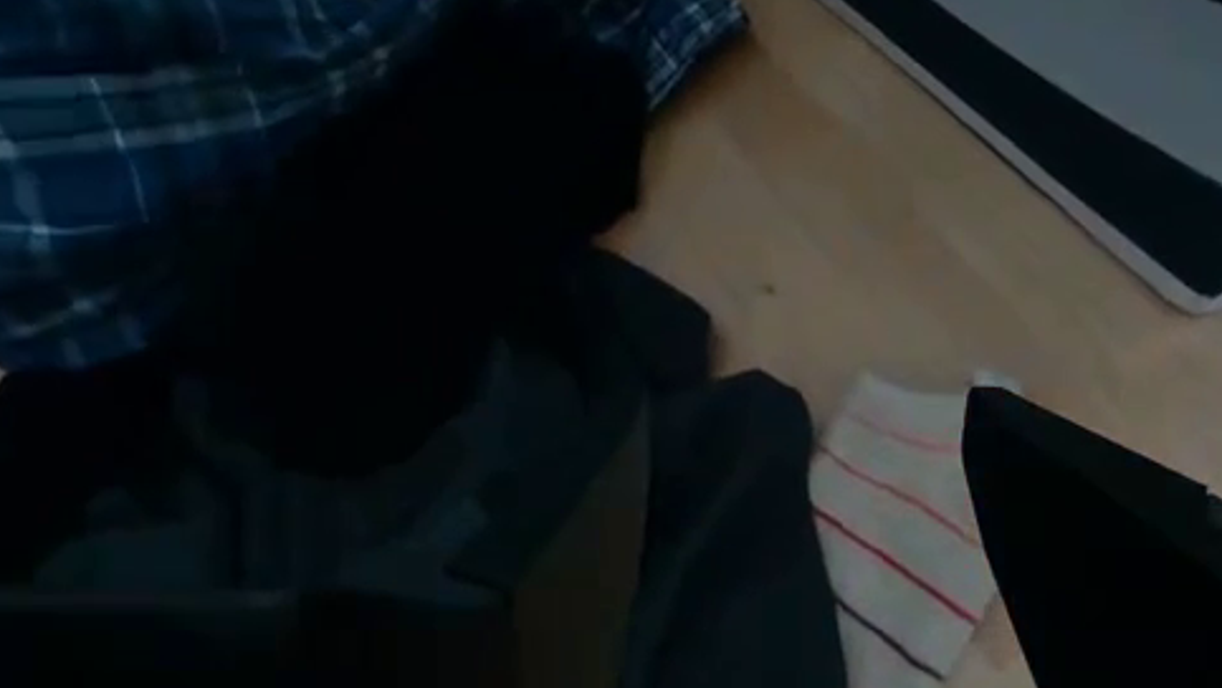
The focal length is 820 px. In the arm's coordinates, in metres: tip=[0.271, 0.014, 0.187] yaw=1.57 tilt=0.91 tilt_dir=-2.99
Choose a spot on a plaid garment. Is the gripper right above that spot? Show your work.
Plaid garment: pixel (160, 13)
Where the gripper would land: (867, 622)
Error right in the image ≈ -0.198 m
Error up in the image ≈ 0.160 m
Image right, in the arm's axes = (cos(yaw), sin(yaw)) = (cos(1.57), sin(1.57)) = (0.001, 1.000)
Image up, in the arm's axes = (-sin(yaw), cos(yaw)) = (-1.000, 0.001)
Move = error right × image right + error up × image up = -0.198 × (0.001, 1.000) + 0.160 × (-1.000, 0.001) = (-0.160, -0.198) m
Goal = tip + move = (0.271, 0.014) + (-0.160, -0.198) = (0.111, -0.184) m
Length of the move = √((-0.160)² + (-0.198)²) = 0.255 m
Lined up (within 0.02 m)? 0.255 ≥ 0.02, so no
